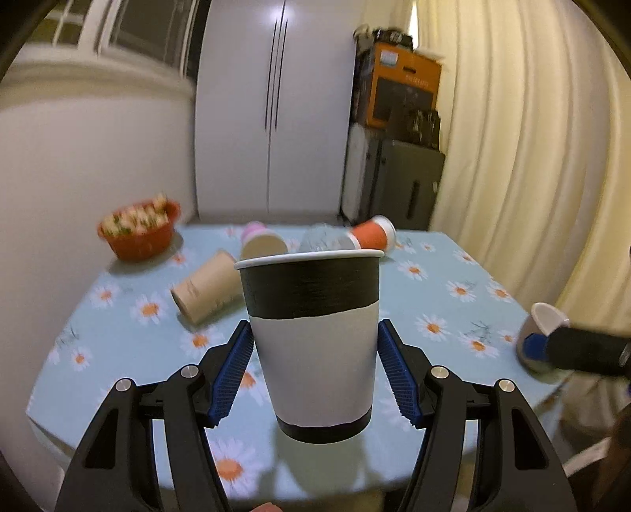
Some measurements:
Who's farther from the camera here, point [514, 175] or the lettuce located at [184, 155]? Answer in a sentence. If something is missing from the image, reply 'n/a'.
n/a
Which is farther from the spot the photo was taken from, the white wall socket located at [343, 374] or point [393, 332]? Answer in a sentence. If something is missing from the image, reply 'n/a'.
n/a
closest to cam between point [394, 340] and point [339, 190]? Answer in a sentence.
That's point [394, 340].
Depth check: which is nearer the camera, point [119, 277] or the black-and-white paper cup? Answer in a sentence. If something is missing from the image, reply 'n/a'.
The black-and-white paper cup is closer.
I want to know how far the table located at [446, 284] is from the camera. I need it in cm. Tell me briefly. If something is missing from the image, reply 'n/a'.
Looks like 40.2 cm.
